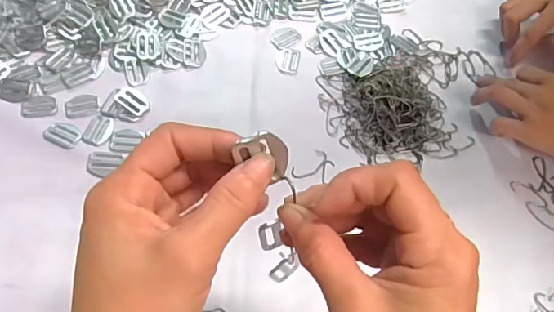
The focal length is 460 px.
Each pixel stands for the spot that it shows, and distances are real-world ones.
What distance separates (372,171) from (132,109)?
316 millimetres

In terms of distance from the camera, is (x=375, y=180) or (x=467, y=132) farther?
(x=467, y=132)

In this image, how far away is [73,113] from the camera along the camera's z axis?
443 mm

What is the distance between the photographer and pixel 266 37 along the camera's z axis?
0.507 m

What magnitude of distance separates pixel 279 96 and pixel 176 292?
0.323 m

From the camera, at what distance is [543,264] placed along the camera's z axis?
39.7 centimetres

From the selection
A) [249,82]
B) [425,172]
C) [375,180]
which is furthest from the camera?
[249,82]

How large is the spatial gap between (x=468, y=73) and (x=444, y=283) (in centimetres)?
37.6

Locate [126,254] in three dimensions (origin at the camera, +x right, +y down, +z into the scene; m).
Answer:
(-0.058, 0.038, 0.176)

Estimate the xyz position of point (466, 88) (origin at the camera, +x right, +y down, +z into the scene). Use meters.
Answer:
(0.199, -0.071, 0.484)

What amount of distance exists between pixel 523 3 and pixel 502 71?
7.1cm

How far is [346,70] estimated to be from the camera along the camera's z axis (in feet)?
1.590

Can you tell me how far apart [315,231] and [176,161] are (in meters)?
0.070

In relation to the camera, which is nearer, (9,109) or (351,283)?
(351,283)

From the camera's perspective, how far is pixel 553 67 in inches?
20.40

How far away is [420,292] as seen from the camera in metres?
0.178

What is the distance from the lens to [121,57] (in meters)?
0.478

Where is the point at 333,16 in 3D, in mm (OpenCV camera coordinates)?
(65, -159, 526)

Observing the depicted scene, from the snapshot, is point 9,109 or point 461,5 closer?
point 9,109

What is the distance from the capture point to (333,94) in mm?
473

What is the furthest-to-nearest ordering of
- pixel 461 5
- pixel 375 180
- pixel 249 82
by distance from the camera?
pixel 461 5, pixel 249 82, pixel 375 180

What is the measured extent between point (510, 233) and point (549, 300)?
2.40 inches

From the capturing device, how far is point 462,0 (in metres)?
0.555
